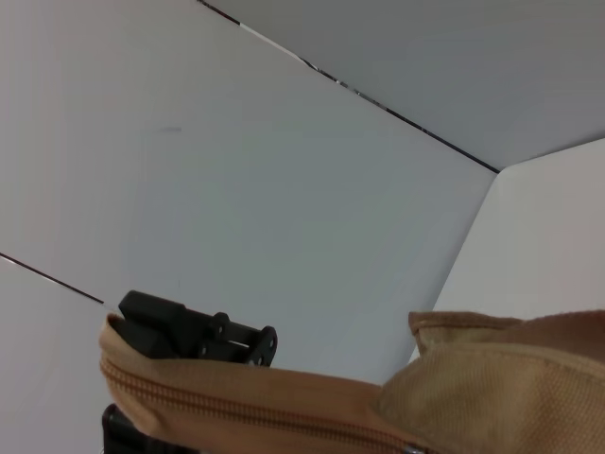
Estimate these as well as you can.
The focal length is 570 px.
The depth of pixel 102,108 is 747 millimetres.
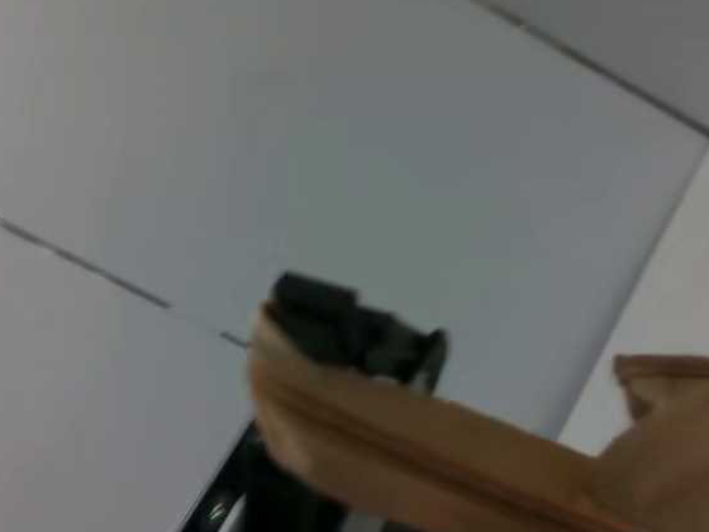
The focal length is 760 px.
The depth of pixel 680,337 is 664 millimetres.
